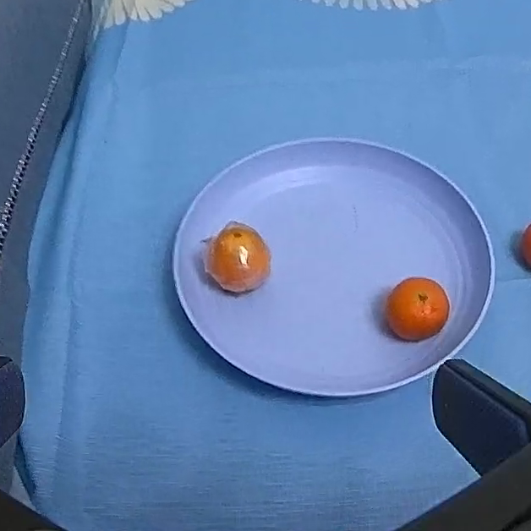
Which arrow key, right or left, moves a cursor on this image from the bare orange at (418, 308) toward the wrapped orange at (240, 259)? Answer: Left.
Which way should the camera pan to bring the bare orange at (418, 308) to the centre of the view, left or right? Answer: Right.
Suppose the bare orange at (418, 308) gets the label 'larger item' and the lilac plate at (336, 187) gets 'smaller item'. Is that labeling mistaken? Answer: Yes.
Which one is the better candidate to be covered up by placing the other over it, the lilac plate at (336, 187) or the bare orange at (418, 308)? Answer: The bare orange.
